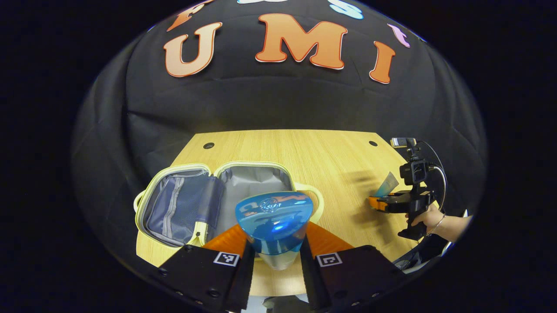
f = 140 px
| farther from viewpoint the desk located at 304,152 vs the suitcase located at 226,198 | desk |
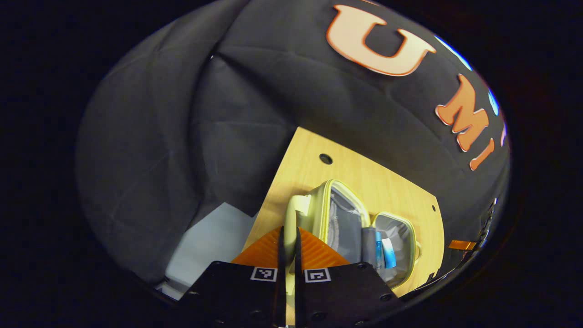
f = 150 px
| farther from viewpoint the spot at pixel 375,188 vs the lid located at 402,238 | spot at pixel 375,188 |
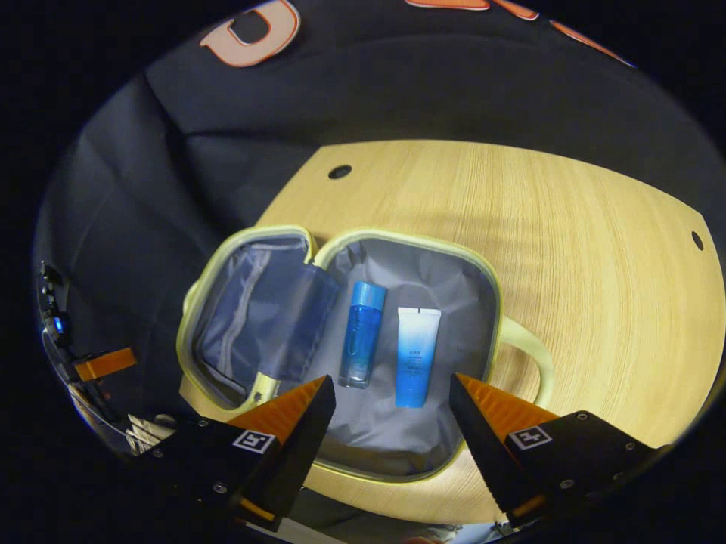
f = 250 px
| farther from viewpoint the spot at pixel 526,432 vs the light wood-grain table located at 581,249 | light wood-grain table located at 581,249 |
